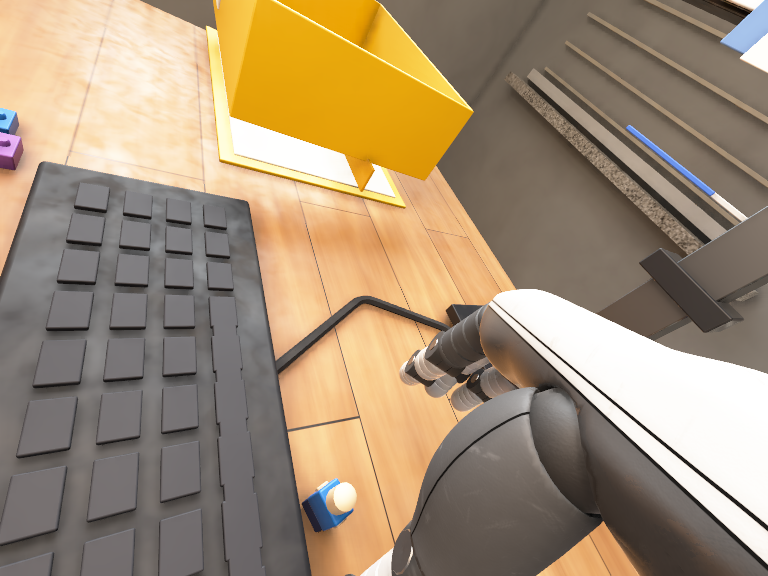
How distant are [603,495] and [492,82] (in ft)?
8.41

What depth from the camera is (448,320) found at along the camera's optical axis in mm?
520

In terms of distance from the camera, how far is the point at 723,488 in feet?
0.19

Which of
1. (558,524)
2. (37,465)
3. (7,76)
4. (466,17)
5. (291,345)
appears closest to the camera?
(558,524)

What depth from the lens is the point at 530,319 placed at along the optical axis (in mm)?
125

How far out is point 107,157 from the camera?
15.11 inches

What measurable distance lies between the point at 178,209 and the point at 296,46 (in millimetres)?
233

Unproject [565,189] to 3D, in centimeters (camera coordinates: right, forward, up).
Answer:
(93.5, 173.3, 50.7)

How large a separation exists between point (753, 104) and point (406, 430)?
5.741 ft

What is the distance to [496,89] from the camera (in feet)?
6.96

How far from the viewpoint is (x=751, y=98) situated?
1.21 m

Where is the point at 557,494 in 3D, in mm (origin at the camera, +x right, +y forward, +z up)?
(43, 83, -51)

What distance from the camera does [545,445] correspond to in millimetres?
87

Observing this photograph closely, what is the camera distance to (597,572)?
37.3 cm

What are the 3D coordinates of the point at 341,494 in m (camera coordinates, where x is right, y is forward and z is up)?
(-0.030, 0.234, -0.143)

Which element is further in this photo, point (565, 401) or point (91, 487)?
point (91, 487)

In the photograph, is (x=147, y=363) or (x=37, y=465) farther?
(x=147, y=363)

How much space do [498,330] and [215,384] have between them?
0.23 meters

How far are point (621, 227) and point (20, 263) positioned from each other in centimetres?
186.5

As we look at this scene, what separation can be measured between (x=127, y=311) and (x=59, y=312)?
3.9 cm

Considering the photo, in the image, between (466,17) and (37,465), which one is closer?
(37,465)

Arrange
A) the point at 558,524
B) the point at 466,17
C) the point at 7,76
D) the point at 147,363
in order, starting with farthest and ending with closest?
1. the point at 466,17
2. the point at 7,76
3. the point at 147,363
4. the point at 558,524

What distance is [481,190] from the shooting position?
2.17 metres
